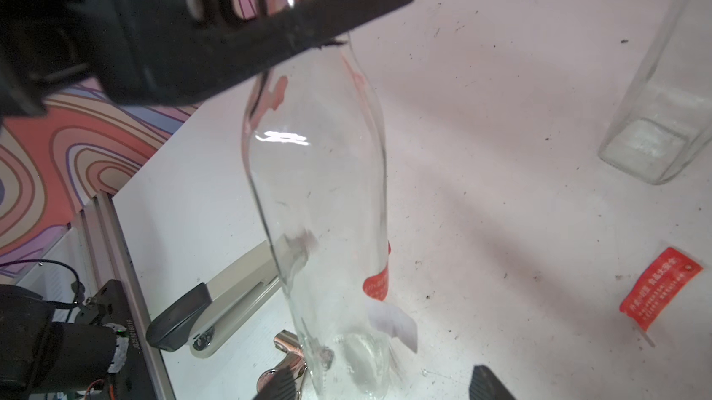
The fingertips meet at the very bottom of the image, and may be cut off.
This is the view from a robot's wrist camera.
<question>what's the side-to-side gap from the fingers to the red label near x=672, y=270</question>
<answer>Should be 7.9 inches to the right.</answer>
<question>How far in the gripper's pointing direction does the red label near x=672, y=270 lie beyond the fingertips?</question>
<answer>About 4.0 inches, forward only.</answer>
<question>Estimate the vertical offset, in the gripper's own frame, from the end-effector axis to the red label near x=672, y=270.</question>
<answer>It's 1.1 inches down in the gripper's frame.</answer>
